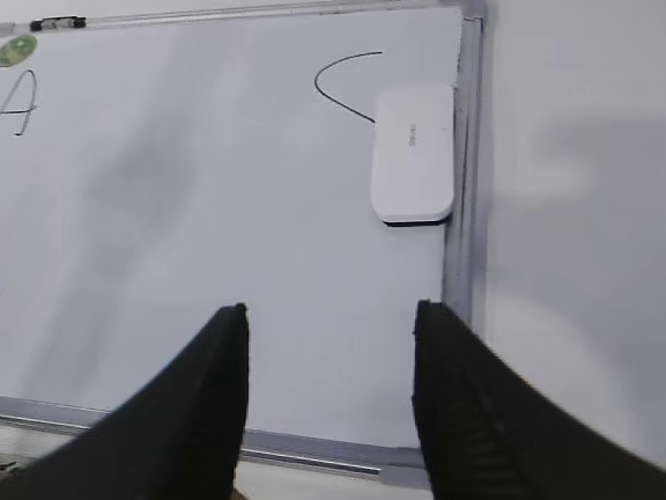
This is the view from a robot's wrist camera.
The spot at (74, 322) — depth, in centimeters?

45.8 cm

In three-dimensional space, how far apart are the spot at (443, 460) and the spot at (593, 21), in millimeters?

516 mm

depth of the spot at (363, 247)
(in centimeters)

43.4 cm

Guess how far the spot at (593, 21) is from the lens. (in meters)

0.503 m

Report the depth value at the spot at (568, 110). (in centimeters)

46.2 cm

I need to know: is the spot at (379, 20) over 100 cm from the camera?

no

